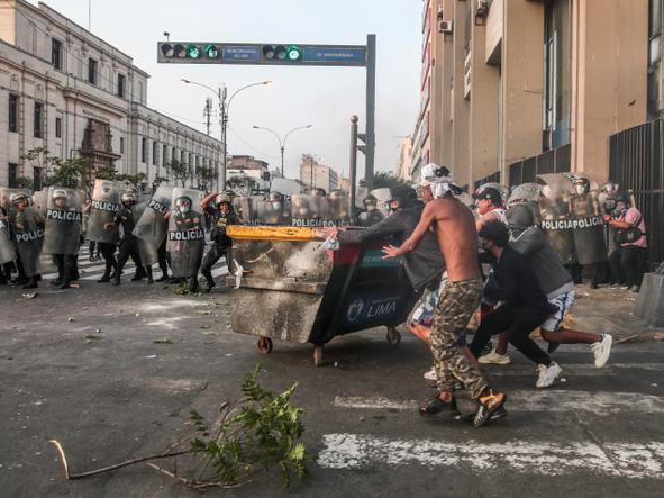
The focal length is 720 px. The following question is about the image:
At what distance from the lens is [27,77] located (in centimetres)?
4133

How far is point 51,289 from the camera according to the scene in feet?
43.4

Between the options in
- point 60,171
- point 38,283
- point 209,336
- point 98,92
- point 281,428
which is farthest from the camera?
point 98,92

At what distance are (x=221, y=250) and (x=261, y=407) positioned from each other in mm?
9261

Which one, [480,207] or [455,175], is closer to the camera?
[480,207]

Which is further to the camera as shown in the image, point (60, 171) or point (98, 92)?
point (98, 92)

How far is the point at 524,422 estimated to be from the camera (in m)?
5.04

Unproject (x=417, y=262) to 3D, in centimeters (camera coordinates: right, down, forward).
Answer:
(71, 11, 596)

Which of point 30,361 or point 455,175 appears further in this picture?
point 455,175

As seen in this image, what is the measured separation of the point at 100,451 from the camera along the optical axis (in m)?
4.40

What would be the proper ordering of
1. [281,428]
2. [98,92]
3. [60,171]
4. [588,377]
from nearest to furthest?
[281,428] → [588,377] → [60,171] → [98,92]

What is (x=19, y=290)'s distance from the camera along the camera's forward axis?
42.5 feet

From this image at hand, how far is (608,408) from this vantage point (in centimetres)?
536

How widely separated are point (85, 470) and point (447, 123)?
37.9 meters

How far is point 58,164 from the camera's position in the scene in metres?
36.0

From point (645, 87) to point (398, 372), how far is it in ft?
34.3

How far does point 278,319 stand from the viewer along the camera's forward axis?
6911 mm

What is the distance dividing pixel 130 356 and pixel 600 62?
36.7 feet

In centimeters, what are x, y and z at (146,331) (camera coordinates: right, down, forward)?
(-232, 103, 892)

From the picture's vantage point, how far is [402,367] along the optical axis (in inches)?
273

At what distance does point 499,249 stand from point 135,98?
2424 inches

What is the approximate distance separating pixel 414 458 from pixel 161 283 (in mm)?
10692

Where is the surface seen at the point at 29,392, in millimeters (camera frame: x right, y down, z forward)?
(-2463, 1172, 5792)
